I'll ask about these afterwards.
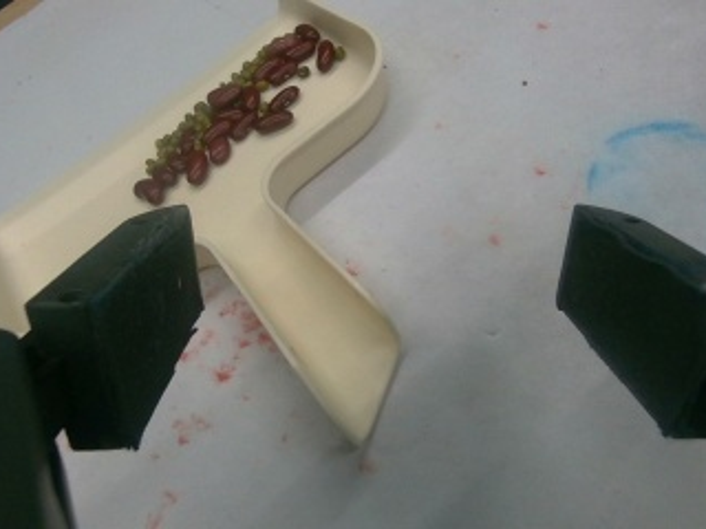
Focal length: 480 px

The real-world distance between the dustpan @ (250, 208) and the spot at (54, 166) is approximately five inches.
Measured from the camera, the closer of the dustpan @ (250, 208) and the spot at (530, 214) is the spot at (530, 214).
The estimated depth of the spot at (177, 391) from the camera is six inches.
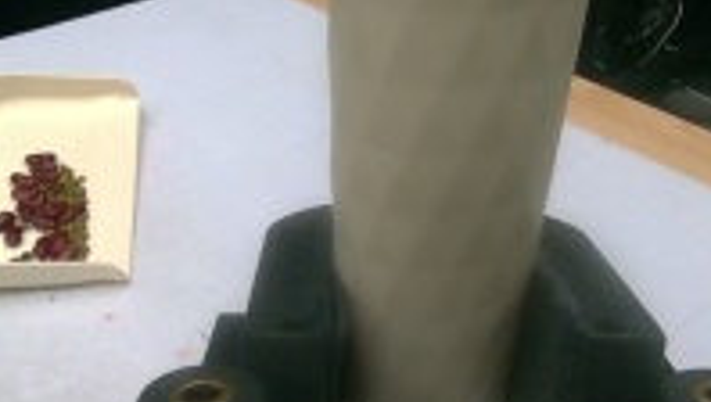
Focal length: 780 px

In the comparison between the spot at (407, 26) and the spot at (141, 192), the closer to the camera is the spot at (407, 26).
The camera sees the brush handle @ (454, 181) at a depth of three inches.
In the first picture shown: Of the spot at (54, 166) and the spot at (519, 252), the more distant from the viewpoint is the spot at (54, 166).
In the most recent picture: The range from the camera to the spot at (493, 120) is three inches.
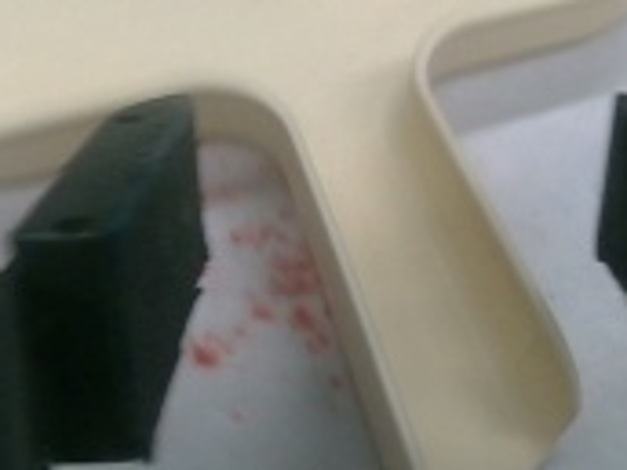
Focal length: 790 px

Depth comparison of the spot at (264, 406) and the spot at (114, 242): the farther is the spot at (264, 406).
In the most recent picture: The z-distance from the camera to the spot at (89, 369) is three inches.
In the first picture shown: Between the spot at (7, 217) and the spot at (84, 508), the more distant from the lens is the spot at (7, 217).
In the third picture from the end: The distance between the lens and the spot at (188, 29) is ten inches.
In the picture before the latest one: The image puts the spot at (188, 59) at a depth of twenty-three inches.
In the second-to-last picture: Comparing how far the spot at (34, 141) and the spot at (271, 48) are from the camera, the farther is the spot at (271, 48).
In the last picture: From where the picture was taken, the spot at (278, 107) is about five inches away.
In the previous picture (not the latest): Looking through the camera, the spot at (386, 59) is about three inches away.
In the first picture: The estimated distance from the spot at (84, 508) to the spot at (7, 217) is six inches.
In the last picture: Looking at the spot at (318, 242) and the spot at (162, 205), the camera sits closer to the spot at (162, 205).
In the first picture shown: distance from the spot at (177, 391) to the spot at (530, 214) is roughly five inches
